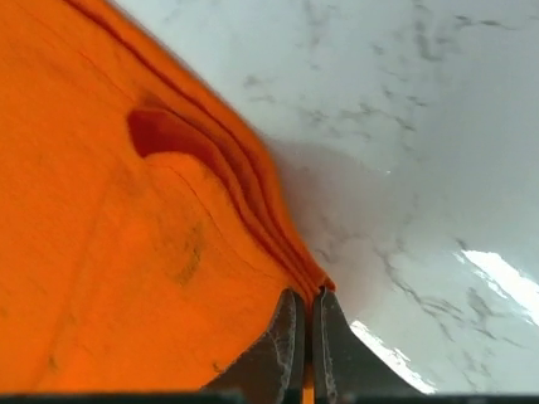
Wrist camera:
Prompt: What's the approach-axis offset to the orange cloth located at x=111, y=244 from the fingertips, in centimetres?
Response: 5.2 cm

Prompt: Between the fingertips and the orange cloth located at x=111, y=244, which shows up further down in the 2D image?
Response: the fingertips

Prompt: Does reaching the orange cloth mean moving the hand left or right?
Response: left

